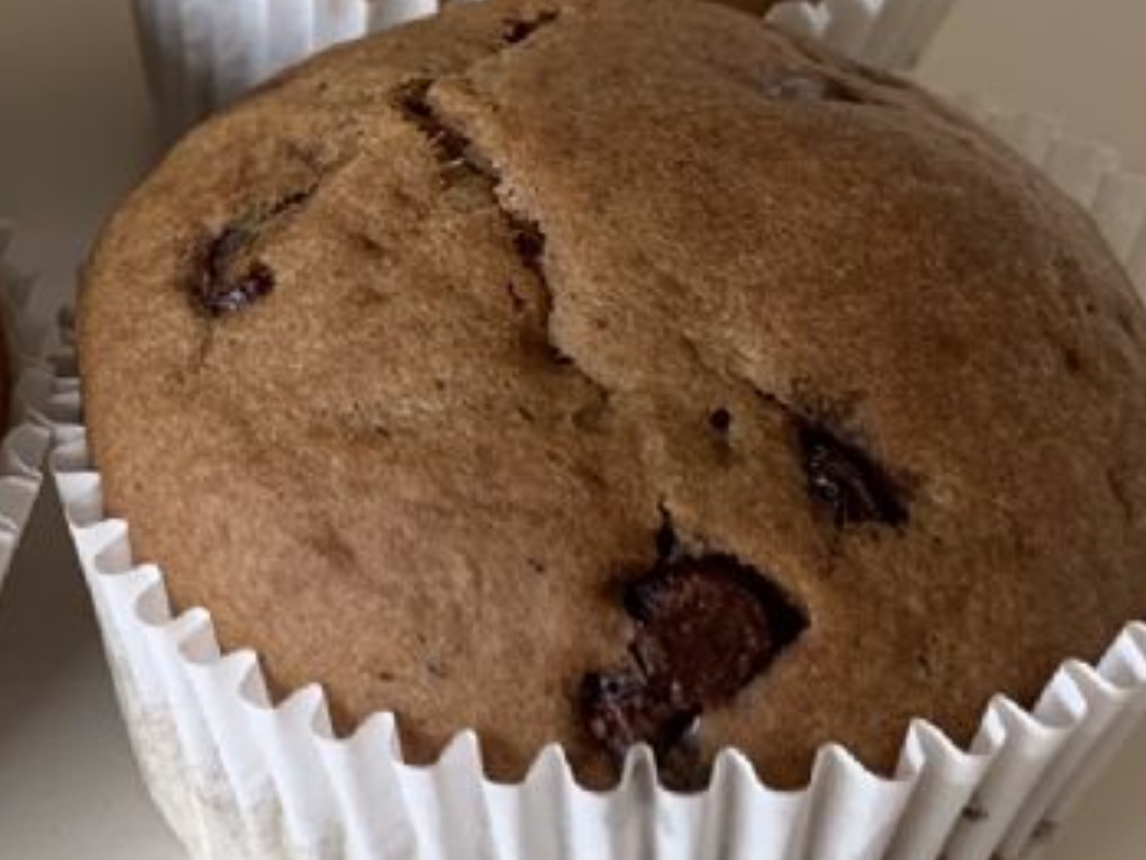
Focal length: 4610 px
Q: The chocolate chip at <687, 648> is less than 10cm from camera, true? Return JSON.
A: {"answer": false}
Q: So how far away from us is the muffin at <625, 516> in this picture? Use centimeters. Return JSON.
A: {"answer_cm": 25.7}
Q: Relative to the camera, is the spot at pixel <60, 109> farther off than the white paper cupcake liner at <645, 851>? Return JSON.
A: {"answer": true}
